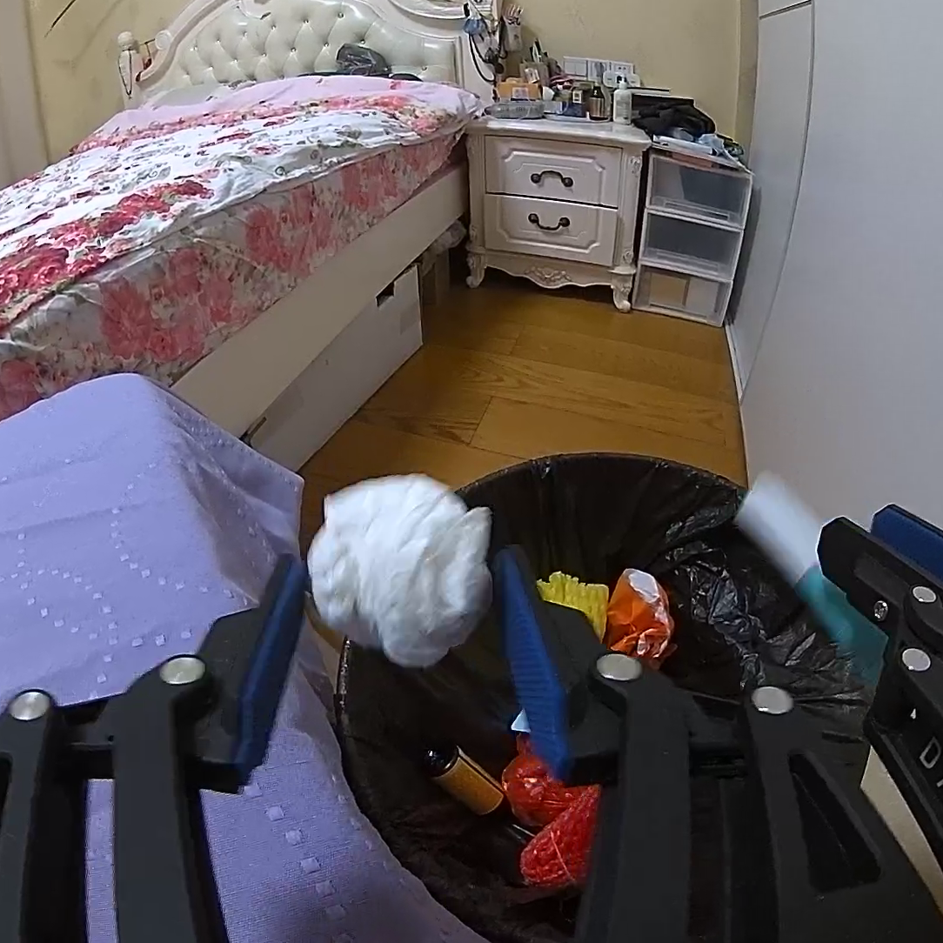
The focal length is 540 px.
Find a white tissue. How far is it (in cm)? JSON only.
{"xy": [397, 555], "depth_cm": 10.4}
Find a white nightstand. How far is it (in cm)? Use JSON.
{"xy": [557, 190], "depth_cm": 139.8}
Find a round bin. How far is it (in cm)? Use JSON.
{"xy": [586, 516], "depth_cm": 32.3}
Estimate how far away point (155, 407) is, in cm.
26.3
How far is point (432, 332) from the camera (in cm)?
151.6
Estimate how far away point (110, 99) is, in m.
2.193
